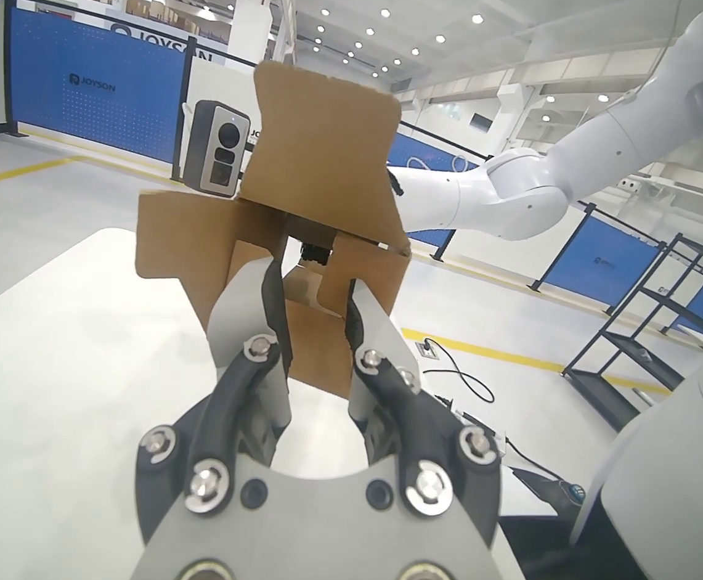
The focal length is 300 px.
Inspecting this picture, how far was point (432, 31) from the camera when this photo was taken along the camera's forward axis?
485.0cm

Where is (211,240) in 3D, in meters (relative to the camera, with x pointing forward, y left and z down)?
(0.115, 0.057, -0.020)

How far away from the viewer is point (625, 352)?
187.4 cm

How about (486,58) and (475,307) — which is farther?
(486,58)

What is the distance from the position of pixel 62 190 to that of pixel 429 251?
3.494 meters

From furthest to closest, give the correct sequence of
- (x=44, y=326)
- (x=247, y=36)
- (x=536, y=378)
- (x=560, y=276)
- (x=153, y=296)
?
(x=560, y=276)
(x=247, y=36)
(x=536, y=378)
(x=153, y=296)
(x=44, y=326)

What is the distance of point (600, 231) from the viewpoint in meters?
3.538

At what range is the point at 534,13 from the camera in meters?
3.756

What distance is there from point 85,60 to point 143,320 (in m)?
3.247

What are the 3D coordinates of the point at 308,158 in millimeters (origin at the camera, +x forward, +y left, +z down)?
(88, 13, -40)

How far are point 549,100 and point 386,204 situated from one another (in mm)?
6378

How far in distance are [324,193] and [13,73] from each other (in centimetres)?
391.5

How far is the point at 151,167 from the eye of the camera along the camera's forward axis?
8.583ft

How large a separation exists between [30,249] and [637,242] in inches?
217.58

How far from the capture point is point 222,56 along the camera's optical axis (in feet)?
7.643

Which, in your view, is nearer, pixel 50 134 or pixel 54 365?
pixel 54 365

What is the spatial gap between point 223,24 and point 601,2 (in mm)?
4764

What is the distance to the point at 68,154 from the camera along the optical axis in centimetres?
226.3

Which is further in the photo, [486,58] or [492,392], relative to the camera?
[486,58]

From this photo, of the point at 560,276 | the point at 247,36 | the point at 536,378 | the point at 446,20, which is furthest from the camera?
the point at 446,20

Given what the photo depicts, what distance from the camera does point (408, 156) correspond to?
297.2 cm

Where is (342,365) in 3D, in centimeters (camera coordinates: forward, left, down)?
(14.0, 0.4, 3.6)

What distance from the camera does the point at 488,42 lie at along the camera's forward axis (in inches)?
188.60
